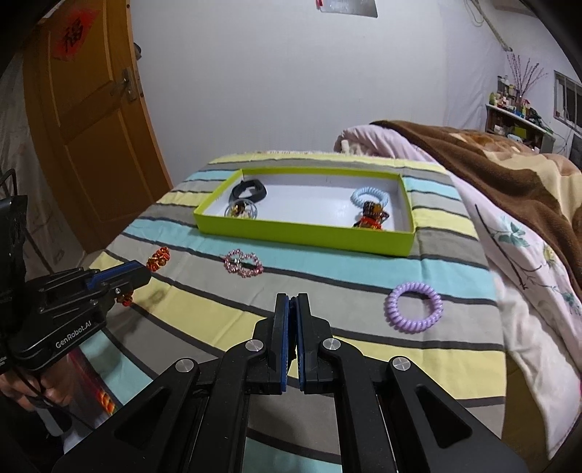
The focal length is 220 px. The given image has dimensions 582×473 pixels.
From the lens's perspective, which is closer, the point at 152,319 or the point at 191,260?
the point at 152,319

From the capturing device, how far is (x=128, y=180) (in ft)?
3.087

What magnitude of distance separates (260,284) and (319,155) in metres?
0.359

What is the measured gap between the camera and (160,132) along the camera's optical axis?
1.100 metres

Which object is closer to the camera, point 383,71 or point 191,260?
point 191,260

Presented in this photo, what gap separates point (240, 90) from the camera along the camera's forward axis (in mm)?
1045

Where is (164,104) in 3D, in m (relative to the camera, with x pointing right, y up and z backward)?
(-0.745, 0.836, -0.992)

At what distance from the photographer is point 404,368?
0.061 m

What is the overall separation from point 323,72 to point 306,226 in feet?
4.251

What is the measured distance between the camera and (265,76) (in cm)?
101.4

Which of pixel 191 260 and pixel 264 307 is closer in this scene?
pixel 264 307

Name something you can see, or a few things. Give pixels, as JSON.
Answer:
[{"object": "door", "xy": [94, 120]}, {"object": "red paper", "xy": [73, 34]}]

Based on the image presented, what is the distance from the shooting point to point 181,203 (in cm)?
38.9

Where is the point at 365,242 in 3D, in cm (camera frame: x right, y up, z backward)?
(7.9, 0.2, -22.6)

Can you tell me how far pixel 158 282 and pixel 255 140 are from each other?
1.237m

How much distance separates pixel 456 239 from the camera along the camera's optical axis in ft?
0.733

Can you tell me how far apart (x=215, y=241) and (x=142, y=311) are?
0.434ft

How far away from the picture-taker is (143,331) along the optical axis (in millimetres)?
187
